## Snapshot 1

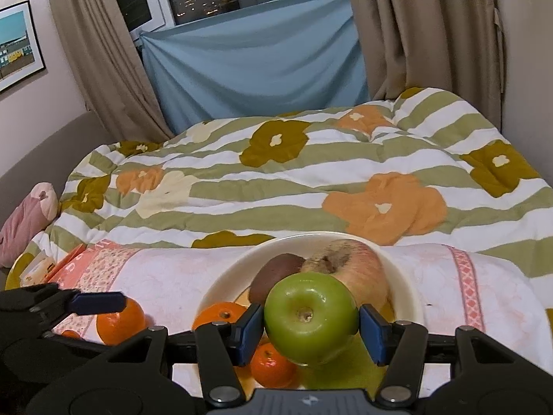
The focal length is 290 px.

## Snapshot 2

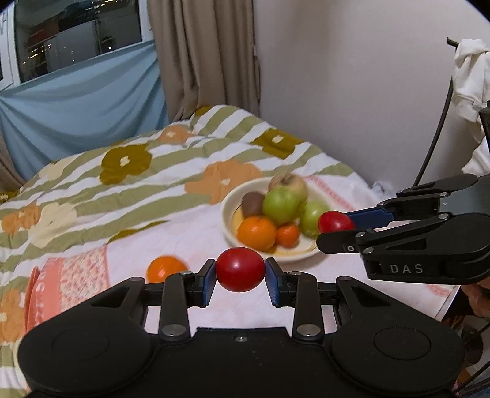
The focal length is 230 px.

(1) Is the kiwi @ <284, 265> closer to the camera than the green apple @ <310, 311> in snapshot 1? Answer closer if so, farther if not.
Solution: farther
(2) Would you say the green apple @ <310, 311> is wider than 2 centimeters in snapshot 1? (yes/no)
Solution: yes
